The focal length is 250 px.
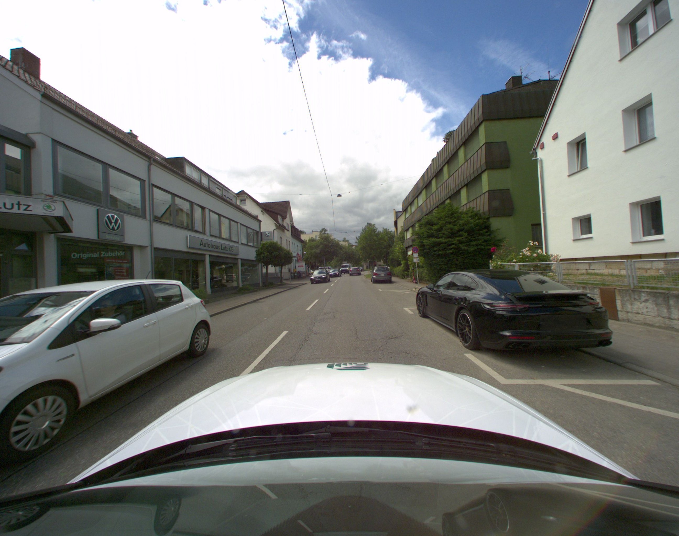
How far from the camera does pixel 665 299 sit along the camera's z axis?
4.77 m

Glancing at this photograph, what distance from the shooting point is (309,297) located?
42.2 feet

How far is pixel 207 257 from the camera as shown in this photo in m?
18.2

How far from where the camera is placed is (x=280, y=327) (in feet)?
21.3

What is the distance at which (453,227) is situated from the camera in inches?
580

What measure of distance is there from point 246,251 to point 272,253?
4.38m

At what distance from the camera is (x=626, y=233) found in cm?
777

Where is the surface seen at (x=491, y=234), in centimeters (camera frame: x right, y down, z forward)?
(869, -188, 1495)

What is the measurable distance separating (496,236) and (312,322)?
12990 mm

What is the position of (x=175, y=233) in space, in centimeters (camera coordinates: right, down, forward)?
(-982, -188, 1475)

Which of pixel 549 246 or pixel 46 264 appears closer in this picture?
pixel 46 264

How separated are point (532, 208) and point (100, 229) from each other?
21.4 m

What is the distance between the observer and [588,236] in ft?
29.6

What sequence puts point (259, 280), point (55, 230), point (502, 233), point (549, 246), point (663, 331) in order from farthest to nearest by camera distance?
point (259, 280), point (502, 233), point (549, 246), point (55, 230), point (663, 331)

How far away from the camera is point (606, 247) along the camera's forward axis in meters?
8.41

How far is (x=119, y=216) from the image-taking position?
11.1m

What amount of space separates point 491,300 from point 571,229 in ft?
28.4

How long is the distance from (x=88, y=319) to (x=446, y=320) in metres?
5.98

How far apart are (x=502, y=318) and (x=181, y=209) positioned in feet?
60.4

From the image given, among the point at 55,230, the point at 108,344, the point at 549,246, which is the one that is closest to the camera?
the point at 108,344

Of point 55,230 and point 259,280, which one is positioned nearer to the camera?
point 55,230

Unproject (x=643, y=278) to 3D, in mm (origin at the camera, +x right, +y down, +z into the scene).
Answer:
(7107, 281, 6037)

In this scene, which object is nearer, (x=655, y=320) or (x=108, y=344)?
(x=108, y=344)
